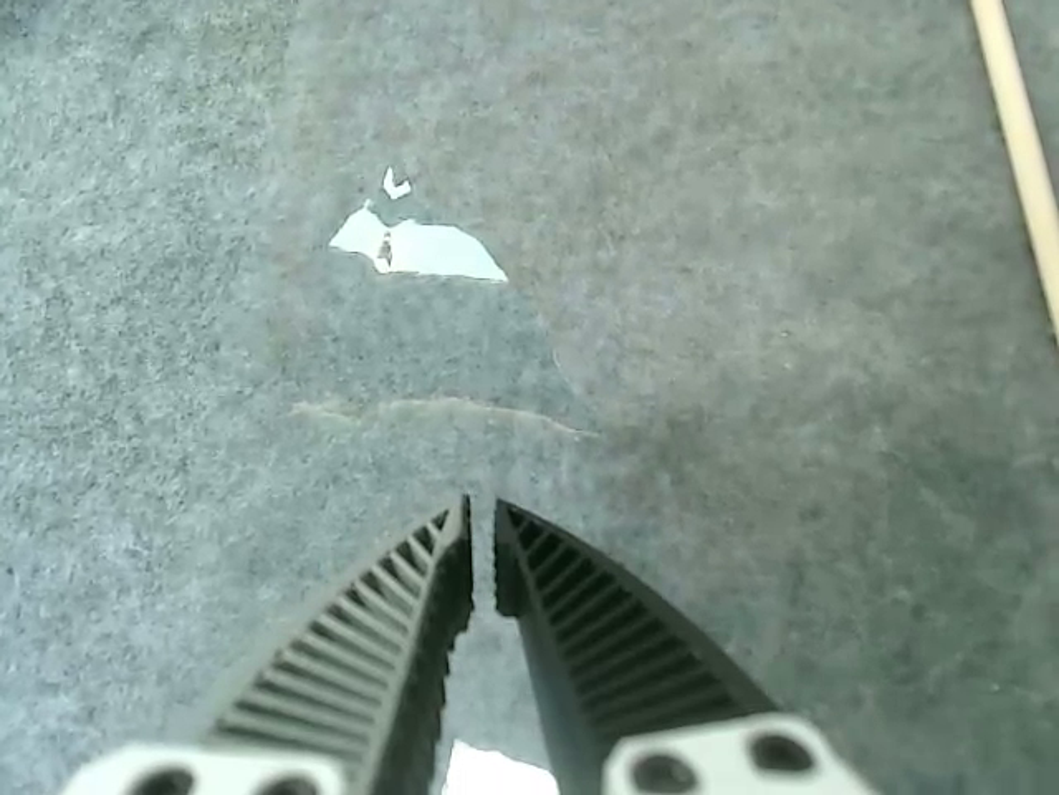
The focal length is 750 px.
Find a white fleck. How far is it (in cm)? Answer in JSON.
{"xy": [421, 247], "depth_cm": 20.1}
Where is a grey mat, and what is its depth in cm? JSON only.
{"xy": [745, 332], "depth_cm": 17.1}
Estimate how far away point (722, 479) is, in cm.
16.4
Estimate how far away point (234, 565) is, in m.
0.192
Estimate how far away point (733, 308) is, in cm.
17.3
